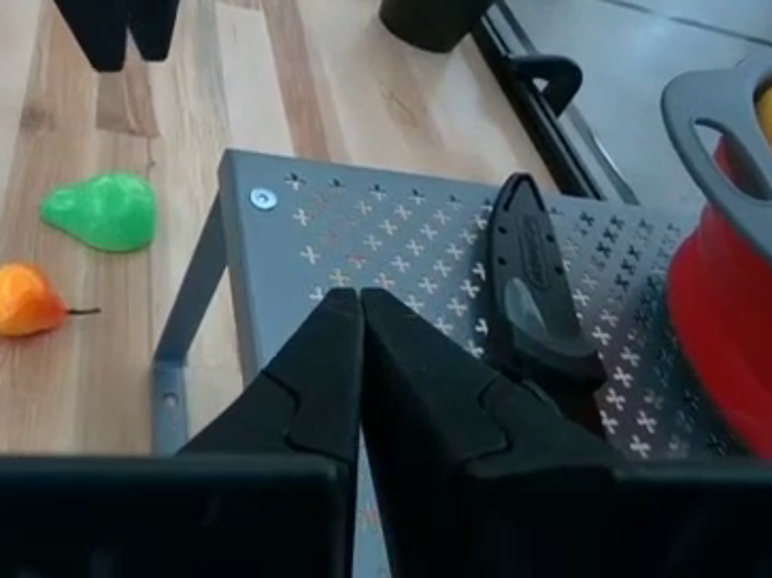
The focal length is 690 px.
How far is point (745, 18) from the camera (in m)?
4.11
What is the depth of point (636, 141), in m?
2.54
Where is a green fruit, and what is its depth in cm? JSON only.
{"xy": [103, 209], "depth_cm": 36.1}
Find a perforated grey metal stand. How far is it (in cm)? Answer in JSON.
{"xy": [320, 226], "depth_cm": 22.8}
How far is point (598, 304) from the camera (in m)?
0.25
